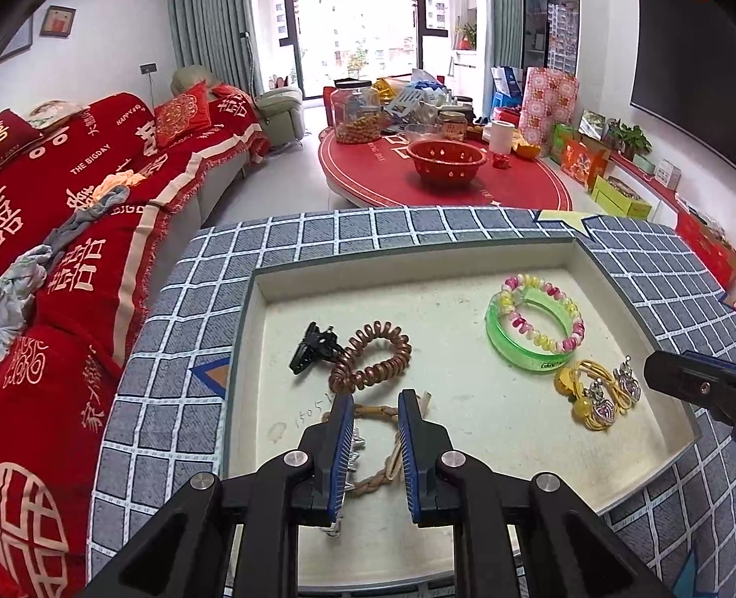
<question>how far away is the silver heart pendant seen at (629, 379) from the beige hair clip seen at (374, 446)
(in metres) Reply in plain English.</question>
<answer>Just about 0.194 meters.</answer>
<question>Find the distance between point (233, 213) and the camera. (in metres) Reply in plain English.</question>
<answer>Approximately 1.554 meters.</answer>
<question>The red round table seen at (373, 172) is how far from the camera? (in metres) Reply in plain English.</question>
<answer>0.720 meters or so.</answer>
<question>Nearer to camera: the shallow cream-lined tray seen at (499, 259), or the beige hair clip seen at (374, 446)? Reply in plain English.</question>
<answer>The closer one is the beige hair clip.</answer>
<question>Tell me how far into the scene the silver heart pendant seen at (629, 379) sits, measured from the camera. (in metres) Reply in plain English.</question>
<answer>About 0.163 meters.</answer>
<question>Point (254, 241) closer than 0.13 meters to the lens? Return a boolean.</question>
<answer>False</answer>
<question>Which is closer: point (418, 232), the heart charm seen at (603, 410)? Reply in plain English.</question>
<answer>The heart charm seen at (603, 410) sits closer.</answer>
